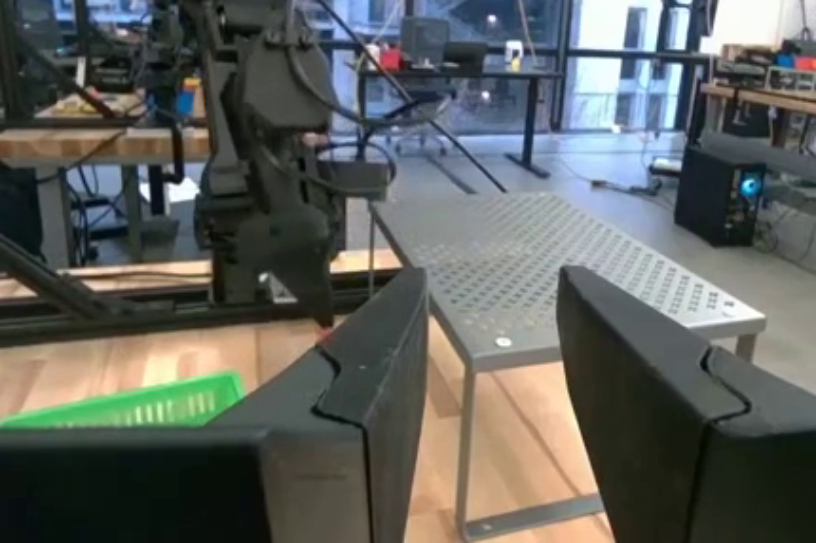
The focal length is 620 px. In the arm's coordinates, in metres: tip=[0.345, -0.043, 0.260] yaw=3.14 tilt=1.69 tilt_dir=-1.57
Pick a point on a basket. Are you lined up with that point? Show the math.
Basket: pixel (179, 403)
Going straight down, the gripper lands: below the picture
Gap right in the picture ≈ -0.204 m
Gap up in the picture ≈ 0.300 m
Picture right, in the arm's axes = (cos(yaw), sin(yaw)) = (cos(3.14), sin(3.14)) = (-1.000, 0.002)
Picture up, in the arm's axes = (-sin(yaw), cos(yaw)) = (-0.002, -1.000)
Move = gap right × picture right + gap up × picture up = -0.204 × (-1.000, 0.002) + 0.300 × (-0.002, -1.000) = (0.203, -0.300) m
Goal = tip + move = (0.345, -0.043) + (0.203, -0.300) = (0.548, -0.343) m
Distance to move = √(0.203² + (-0.300)²) = 0.362 m
Lined up (within 0.02 m)? 0.362 ≥ 0.02, so no
